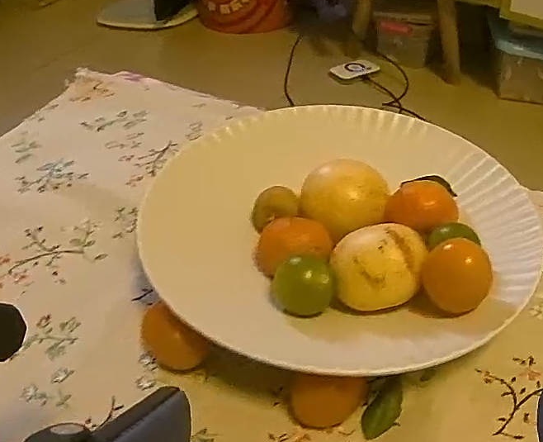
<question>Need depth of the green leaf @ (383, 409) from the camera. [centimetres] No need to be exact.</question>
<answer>26 cm.</answer>
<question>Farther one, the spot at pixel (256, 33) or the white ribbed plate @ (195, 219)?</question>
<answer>The spot at pixel (256, 33).</answer>
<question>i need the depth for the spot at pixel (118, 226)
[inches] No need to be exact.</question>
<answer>15 in.</answer>
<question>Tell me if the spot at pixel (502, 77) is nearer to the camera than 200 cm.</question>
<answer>Yes.</answer>
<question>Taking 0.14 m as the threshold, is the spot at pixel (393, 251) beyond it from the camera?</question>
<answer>Yes.</answer>
